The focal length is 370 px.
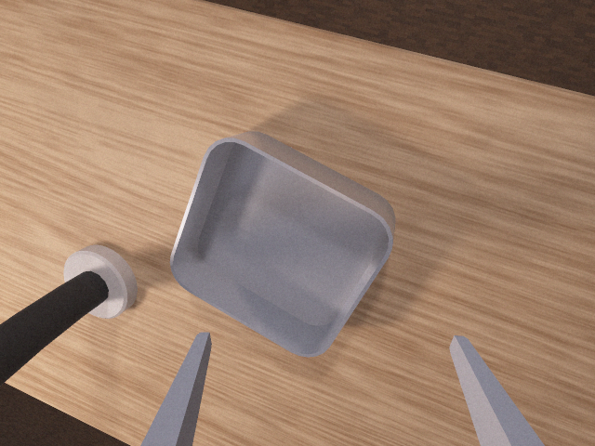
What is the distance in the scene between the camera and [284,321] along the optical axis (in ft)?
1.232

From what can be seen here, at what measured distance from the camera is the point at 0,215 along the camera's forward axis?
468 millimetres

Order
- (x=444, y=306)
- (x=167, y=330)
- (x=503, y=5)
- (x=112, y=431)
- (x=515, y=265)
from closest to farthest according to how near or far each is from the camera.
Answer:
(x=515, y=265)
(x=444, y=306)
(x=167, y=330)
(x=112, y=431)
(x=503, y=5)

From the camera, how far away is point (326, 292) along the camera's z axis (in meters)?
0.367

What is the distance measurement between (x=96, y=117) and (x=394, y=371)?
0.401 m

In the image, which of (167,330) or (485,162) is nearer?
(485,162)

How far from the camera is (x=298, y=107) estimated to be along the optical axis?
31.8 centimetres

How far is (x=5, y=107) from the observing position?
40.8 centimetres

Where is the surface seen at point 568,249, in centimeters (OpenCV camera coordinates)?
(21.6, 2.1, 29.5)

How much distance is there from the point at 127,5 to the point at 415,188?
0.300 metres

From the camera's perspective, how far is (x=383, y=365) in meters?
0.381

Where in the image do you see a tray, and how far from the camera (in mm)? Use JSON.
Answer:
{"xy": [281, 241], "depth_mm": 362}

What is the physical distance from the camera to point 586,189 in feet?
0.910

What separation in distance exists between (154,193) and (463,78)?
306 millimetres

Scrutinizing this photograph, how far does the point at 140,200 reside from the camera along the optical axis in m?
0.398

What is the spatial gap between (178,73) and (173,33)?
3.3 cm

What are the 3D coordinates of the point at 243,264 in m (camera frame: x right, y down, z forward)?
(-0.056, 0.043, 0.384)
